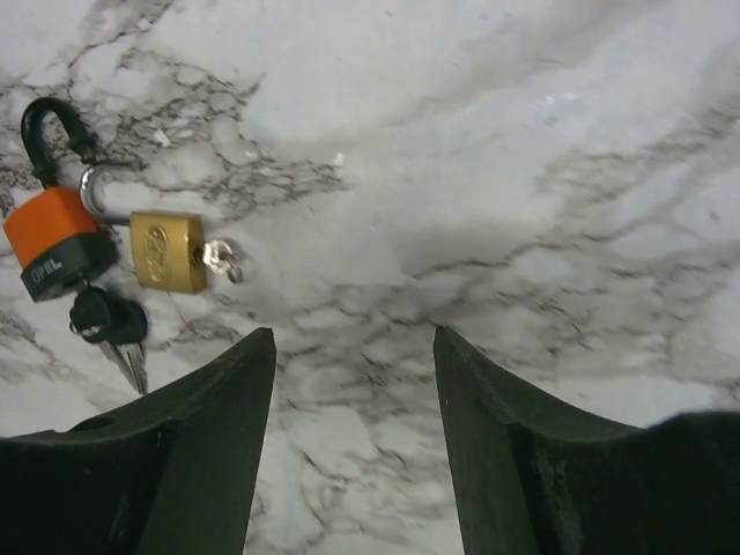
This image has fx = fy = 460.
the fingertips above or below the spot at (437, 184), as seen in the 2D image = below
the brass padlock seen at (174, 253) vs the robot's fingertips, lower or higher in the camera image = higher
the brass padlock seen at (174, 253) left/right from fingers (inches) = left: 3.3
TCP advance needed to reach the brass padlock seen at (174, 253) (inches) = 2.3
